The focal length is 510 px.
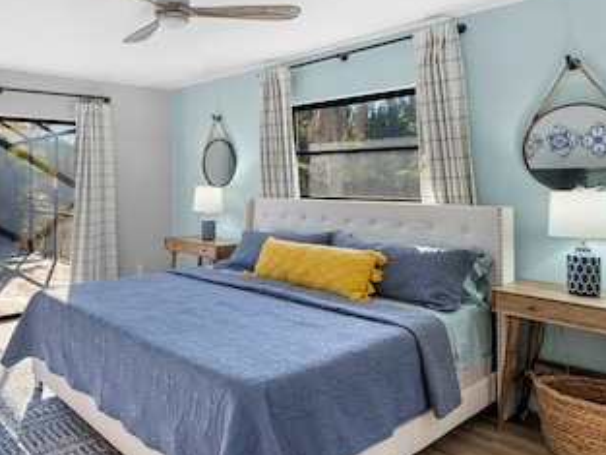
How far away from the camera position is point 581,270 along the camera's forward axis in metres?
3.10

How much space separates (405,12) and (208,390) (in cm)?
277

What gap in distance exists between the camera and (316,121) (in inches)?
180

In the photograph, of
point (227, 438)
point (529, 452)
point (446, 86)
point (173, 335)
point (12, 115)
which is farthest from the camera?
point (12, 115)

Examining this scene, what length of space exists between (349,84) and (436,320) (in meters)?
2.16

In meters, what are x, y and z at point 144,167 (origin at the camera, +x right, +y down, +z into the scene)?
(-1.86, -0.70, 5.64)

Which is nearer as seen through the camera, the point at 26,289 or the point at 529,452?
the point at 529,452

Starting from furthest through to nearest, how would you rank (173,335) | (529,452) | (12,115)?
1. (12,115)
2. (529,452)
3. (173,335)

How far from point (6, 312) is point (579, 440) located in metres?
4.58

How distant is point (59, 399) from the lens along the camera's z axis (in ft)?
9.72

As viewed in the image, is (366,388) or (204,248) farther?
(204,248)

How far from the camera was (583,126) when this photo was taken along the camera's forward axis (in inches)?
129

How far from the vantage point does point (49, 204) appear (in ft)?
16.2

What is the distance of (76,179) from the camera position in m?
4.92

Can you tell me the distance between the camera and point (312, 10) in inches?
130

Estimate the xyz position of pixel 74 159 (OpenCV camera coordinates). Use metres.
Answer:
(-2.43, -0.72, 4.99)

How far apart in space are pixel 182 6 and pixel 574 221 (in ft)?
7.50

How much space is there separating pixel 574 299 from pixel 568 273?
0.19 m

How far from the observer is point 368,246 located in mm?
3631

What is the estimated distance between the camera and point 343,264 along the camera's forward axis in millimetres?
3365

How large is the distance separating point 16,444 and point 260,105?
3.37 metres

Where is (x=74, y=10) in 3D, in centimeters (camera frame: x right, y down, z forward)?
(-143, -137, 290)

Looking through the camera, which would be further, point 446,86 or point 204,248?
point 204,248
